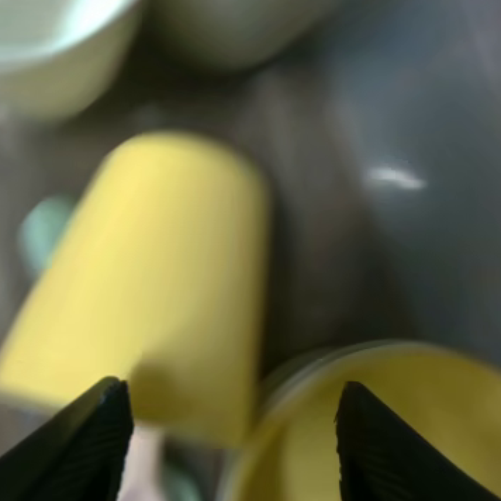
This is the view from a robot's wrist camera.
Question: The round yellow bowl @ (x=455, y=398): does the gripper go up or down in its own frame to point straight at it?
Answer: down

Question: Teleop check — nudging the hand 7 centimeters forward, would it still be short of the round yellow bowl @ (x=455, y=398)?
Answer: Nope.

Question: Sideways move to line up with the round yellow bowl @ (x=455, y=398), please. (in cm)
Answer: 7.1 right

